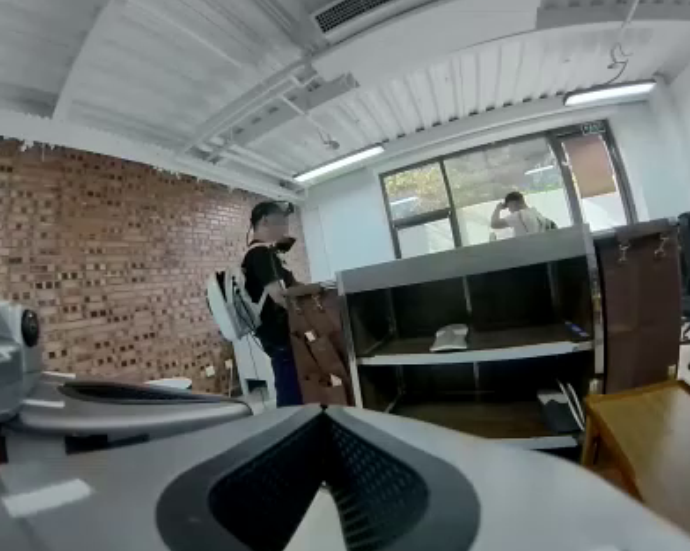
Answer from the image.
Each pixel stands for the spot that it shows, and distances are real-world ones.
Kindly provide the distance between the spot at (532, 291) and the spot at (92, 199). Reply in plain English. Straight-line distance, the spot at (532, 291) to the spot at (92, 199): 2.94 m.
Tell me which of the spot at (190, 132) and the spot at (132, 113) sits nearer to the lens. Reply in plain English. The nearer to the camera, of the spot at (190, 132) and the spot at (132, 113), is the spot at (132, 113).
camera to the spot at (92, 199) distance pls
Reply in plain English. The image puts the spot at (92, 199) at a depth of 1.59 m.
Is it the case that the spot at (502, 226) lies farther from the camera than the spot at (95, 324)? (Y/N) Y
